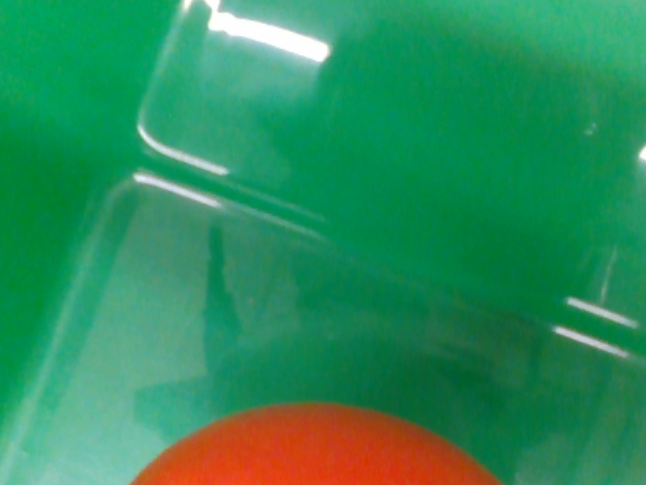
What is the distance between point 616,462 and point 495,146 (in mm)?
70

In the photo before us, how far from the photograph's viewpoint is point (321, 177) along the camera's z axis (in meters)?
0.201

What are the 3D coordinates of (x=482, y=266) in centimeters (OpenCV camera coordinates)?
(3.3, 0.5, 20.0)

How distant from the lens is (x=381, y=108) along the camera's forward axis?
20.1 cm

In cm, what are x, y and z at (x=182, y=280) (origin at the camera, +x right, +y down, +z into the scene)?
(-3.0, 0.8, 20.3)

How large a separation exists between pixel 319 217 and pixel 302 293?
16mm

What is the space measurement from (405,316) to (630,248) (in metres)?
0.048

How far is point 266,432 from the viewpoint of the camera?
0.452ft

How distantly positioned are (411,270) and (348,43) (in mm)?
49

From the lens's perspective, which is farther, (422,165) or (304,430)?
(422,165)

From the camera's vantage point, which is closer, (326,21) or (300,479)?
(300,479)

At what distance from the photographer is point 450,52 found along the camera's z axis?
200 mm

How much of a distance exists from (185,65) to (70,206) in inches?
1.46

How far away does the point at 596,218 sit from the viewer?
0.199m

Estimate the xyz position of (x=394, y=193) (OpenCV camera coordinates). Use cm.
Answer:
(1.5, -1.0, 20.1)

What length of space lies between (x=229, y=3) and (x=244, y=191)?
38 mm

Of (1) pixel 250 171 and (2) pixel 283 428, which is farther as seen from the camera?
(1) pixel 250 171

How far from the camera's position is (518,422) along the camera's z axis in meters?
0.200

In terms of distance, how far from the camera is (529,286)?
20.0 cm

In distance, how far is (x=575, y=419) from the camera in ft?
0.655

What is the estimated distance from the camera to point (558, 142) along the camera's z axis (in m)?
0.200
